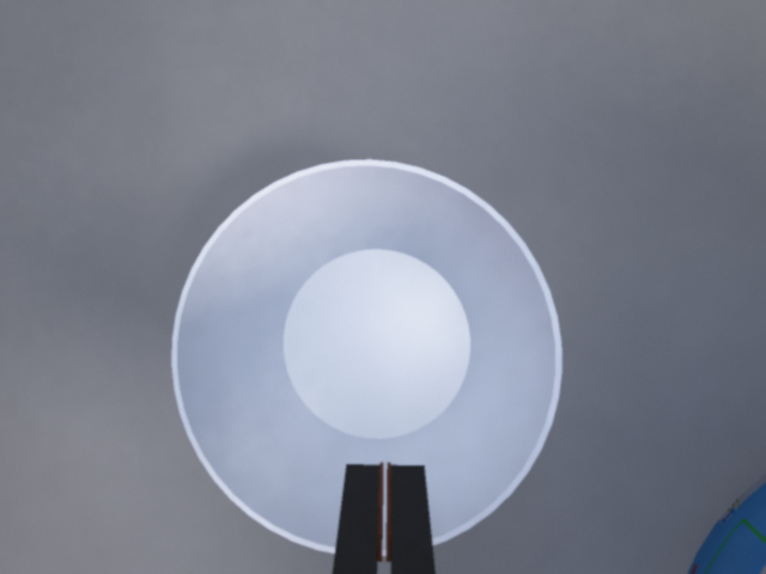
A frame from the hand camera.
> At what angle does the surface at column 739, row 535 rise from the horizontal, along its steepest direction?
About 72 degrees
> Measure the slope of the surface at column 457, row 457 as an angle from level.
About 62 degrees
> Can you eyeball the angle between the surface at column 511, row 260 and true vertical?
About 23 degrees
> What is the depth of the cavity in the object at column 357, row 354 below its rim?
About 43 millimetres
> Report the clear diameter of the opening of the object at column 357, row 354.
About 122 millimetres
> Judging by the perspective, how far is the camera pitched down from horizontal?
About 83 degrees
